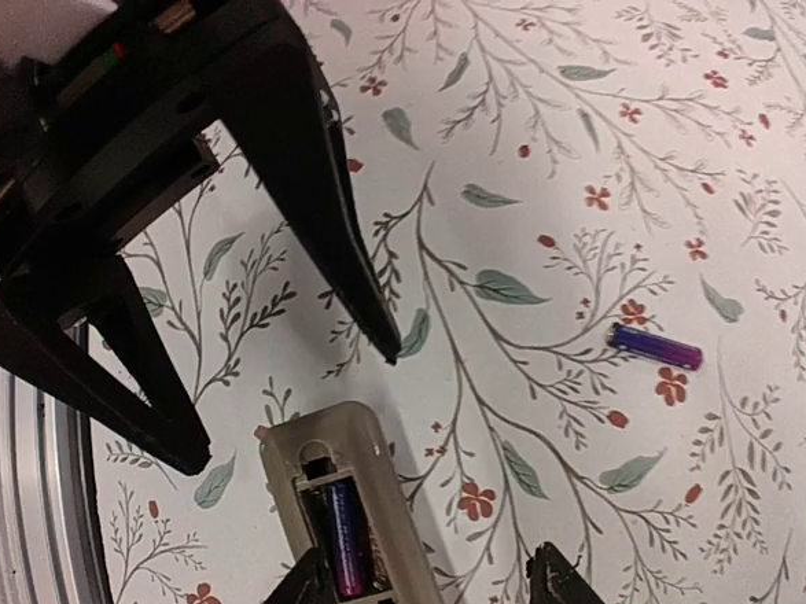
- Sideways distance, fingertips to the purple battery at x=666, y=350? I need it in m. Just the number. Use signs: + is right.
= +0.100
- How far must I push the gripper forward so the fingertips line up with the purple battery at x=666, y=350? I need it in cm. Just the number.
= 9.3
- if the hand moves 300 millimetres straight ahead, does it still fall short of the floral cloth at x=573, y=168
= No.
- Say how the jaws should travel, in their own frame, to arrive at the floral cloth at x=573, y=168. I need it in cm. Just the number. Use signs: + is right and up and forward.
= [+7.2, +6.7, +16.1]
